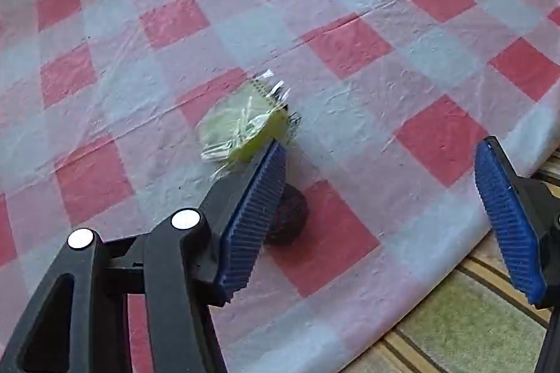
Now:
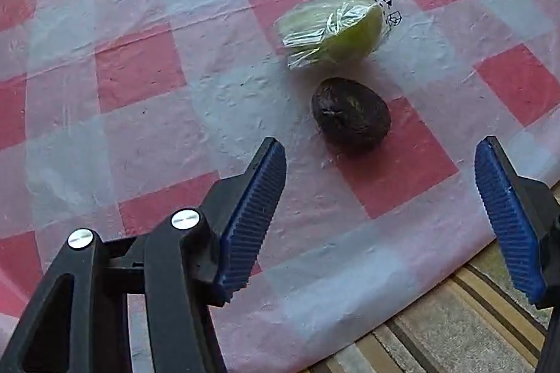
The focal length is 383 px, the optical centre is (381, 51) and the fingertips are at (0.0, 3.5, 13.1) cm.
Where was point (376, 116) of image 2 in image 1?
[294, 209]
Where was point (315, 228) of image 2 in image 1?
[258, 310]
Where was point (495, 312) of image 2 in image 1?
[417, 370]
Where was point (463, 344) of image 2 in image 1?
out of view
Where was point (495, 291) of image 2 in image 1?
[417, 352]
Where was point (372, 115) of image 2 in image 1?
[291, 209]
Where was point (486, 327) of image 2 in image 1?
out of view
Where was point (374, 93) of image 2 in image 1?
[291, 185]
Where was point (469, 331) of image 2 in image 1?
out of view
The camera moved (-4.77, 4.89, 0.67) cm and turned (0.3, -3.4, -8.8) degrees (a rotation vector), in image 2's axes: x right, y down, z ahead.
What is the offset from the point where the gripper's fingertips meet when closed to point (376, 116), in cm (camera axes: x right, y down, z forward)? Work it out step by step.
Same point in image 1: (294, 209)
Lens distortion: too large to triangulate
Estimated depth ≈ 18.7 cm
Right of the camera = (x − centre x) × depth / focal length = (376 − 381) × 18.7 / 383 = -0.2 cm
Down from the camera = (y − centre y) × depth / focal length = (116 − 51) × 18.7 / 383 = 3.2 cm
Offset = (right, down, depth) − fingertips = (-0.2, 3.2, 18.7) − (0.0, 3.5, 13.1) = (-0.2, -0.3, 5.6) cm
Would closing now pinch that exact spot? no
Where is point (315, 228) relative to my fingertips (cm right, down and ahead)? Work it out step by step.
Same point in image 1: (258, 310)
Lens distortion: too large to triangulate
Estimated depth ≈ 16.2 cm
Right of the camera ≈ -3.0 cm
Down from the camera ≈ 8.2 cm
Offset = (right, down, depth) − fingertips = (-3.0, 8.2, 16.2) − (0.0, 3.5, 13.1) = (-3.0, 4.7, 3.1) cm
Would closing now pinch that exact spot? no
